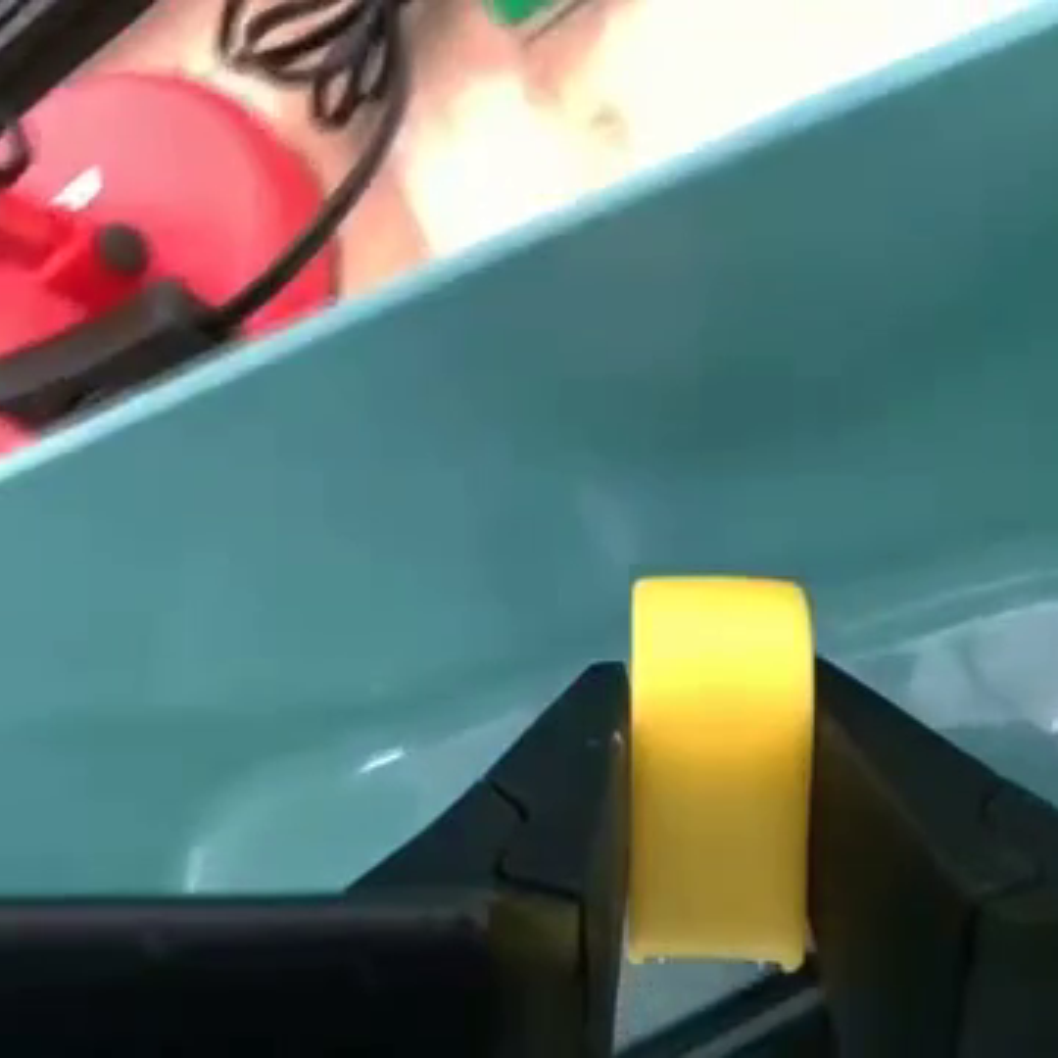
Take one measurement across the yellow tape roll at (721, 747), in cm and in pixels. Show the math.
Physical size ≈ 3.8 cm
Edges: (718, 958), (723, 576)
Apparent size = √((723 - 718)² + (958 - 576)²) = 382 px
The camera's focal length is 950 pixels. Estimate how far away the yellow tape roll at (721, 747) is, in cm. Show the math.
Distance = focal length · physical size / apparent size = 950 · 3.8 / 382 = 9.5 cm
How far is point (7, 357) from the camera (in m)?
0.22
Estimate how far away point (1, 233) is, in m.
0.21
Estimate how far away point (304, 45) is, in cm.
25.9
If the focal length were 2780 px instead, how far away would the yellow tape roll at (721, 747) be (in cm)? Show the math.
Distance = focal length · physical size / apparent size = 2780 · 3.8 / 382 = 27.7 cm
